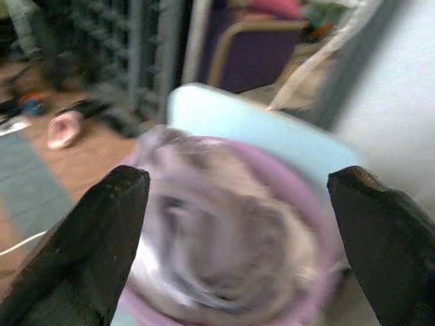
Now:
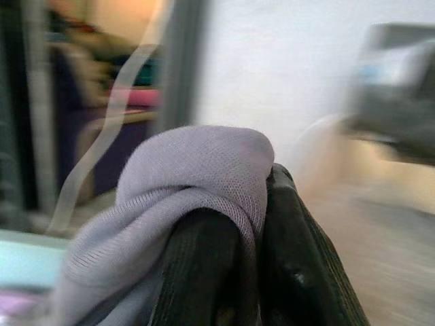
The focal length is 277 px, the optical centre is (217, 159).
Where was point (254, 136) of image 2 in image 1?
moved
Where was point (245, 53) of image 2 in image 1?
out of view
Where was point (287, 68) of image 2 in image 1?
out of view
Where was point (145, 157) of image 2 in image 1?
moved
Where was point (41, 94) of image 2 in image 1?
out of view
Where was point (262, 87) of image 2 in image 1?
out of view
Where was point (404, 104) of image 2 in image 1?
out of view
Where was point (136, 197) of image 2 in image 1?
moved
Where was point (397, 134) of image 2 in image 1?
out of view
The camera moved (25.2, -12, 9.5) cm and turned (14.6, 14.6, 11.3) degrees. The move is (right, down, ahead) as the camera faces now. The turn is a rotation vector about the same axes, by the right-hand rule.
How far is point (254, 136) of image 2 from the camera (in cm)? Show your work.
Match in image 1: it moved, so can't triangulate
Estimated depth ≈ 7.8 cm
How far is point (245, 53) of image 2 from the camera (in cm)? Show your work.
Match in image 1: out of view, so can't triangulate
Estimated depth ≈ 54.1 cm
